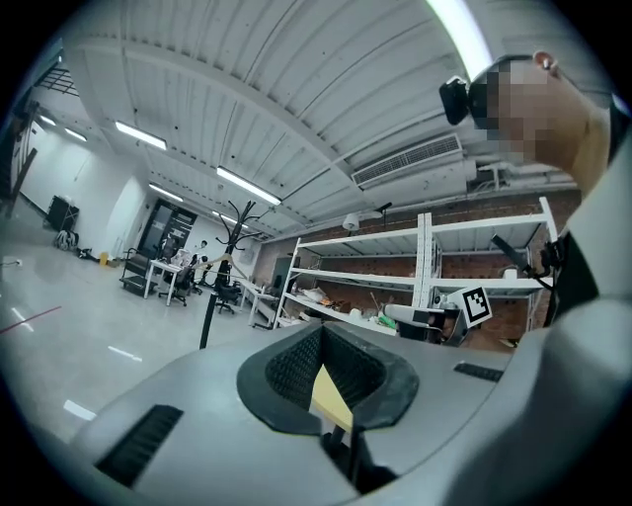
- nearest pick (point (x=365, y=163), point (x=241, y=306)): Point (x=365, y=163)
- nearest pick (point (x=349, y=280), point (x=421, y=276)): Point (x=421, y=276)
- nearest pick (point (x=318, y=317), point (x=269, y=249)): Point (x=318, y=317)
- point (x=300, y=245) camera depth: 254 cm
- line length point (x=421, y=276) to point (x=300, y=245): 191 cm
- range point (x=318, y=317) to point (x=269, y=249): 396 cm
